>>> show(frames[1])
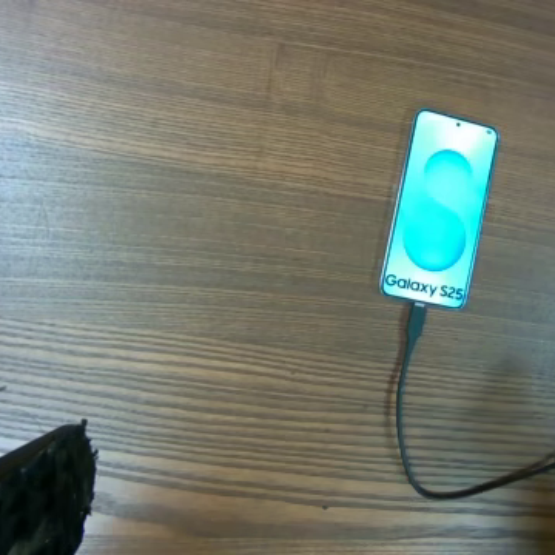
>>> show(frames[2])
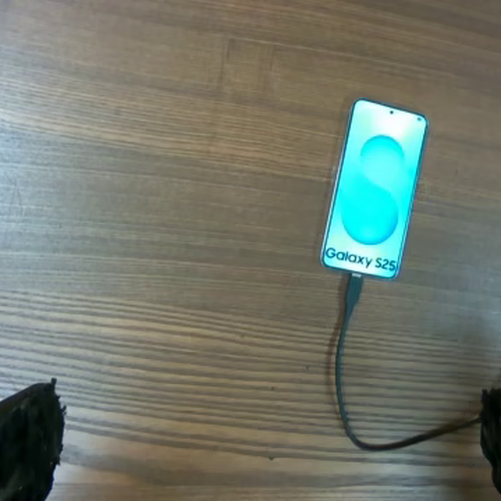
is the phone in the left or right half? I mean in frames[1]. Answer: right
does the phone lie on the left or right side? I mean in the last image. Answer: right
